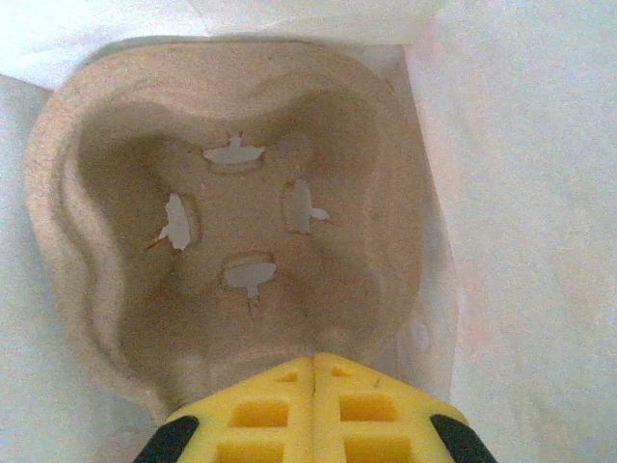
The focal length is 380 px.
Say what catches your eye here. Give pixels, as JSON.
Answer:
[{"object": "cup carrier", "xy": [241, 212]}]

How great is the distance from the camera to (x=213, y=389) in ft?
0.38

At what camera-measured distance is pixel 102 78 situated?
8.8 centimetres

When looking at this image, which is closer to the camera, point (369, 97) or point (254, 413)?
point (254, 413)

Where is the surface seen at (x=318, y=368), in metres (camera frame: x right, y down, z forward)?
(0.002, 0.030, 0.082)

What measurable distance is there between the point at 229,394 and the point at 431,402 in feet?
0.12

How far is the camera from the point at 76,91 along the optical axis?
87 mm

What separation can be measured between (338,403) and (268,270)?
0.266ft

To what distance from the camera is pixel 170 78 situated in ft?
0.30

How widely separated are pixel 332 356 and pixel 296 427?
0.099 ft

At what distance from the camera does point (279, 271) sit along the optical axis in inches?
5.73

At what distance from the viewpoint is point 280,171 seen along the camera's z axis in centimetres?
14.2

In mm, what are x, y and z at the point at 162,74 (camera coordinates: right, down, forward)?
(-36, -38, 91)

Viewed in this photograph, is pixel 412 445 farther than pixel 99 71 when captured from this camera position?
No

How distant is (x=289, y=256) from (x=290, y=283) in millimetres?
10

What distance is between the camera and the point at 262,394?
2.82 inches

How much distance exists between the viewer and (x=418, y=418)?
0.06 metres
